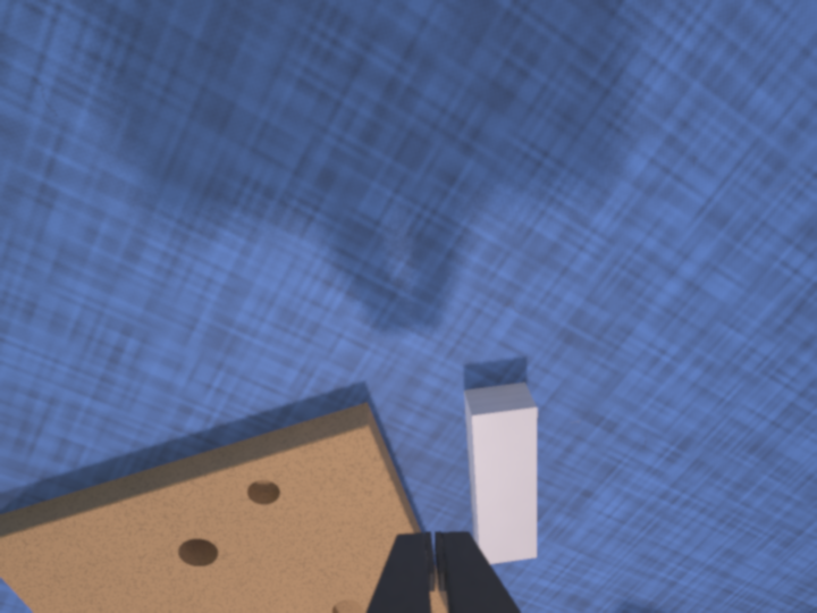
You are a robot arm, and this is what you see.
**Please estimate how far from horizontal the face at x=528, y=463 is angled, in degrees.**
0

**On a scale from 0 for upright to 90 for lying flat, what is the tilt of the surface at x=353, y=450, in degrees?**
90

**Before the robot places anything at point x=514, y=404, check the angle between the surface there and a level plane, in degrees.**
88

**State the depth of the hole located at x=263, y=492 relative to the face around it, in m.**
0.006

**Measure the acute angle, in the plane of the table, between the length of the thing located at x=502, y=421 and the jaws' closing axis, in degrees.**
85

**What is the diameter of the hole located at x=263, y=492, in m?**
0.011

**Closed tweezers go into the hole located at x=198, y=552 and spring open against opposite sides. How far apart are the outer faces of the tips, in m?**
0.014

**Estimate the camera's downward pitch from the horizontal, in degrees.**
64

